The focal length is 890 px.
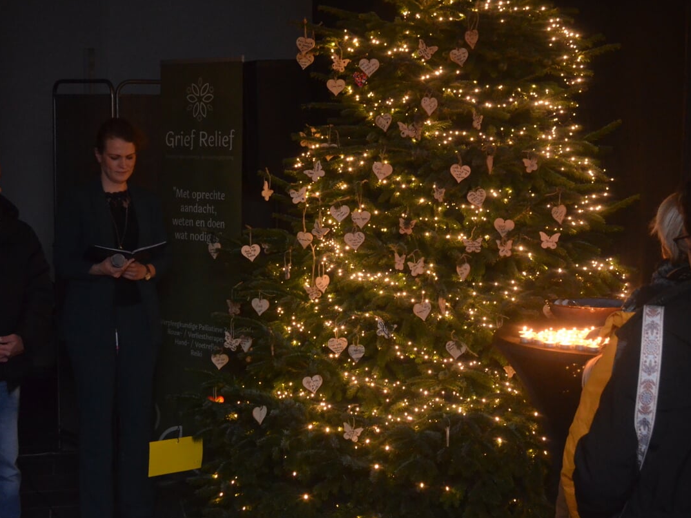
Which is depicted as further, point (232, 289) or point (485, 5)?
point (232, 289)

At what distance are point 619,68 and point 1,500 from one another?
3329 millimetres

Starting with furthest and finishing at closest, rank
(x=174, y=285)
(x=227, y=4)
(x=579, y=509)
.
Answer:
(x=227, y=4), (x=174, y=285), (x=579, y=509)

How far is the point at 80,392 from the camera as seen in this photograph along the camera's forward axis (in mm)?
4158

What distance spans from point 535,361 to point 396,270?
98cm

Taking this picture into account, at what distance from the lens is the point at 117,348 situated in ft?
13.7

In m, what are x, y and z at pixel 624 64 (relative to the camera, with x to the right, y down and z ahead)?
(1.28, -0.89, 4.08)

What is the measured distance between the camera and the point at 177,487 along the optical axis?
16.1 ft

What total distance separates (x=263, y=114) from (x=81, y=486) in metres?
2.21

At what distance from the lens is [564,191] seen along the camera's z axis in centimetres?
355

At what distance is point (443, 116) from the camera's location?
3585 mm

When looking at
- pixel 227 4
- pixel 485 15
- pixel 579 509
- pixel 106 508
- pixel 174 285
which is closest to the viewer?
pixel 579 509

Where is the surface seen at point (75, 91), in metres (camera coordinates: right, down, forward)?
(-2.66, -1.65, 8.69)

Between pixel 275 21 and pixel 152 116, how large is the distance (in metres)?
3.33

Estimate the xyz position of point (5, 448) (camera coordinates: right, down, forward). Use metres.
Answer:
(-1.42, 0.79, 3.71)

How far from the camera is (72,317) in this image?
161 inches

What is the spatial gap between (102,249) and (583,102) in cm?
235

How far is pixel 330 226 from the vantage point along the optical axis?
3762mm

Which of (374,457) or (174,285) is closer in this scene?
(374,457)

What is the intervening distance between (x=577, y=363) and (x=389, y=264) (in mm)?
1190

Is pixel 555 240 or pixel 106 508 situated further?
pixel 106 508

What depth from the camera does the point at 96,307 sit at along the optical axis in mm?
4089

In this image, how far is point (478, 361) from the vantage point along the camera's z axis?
12.1 ft
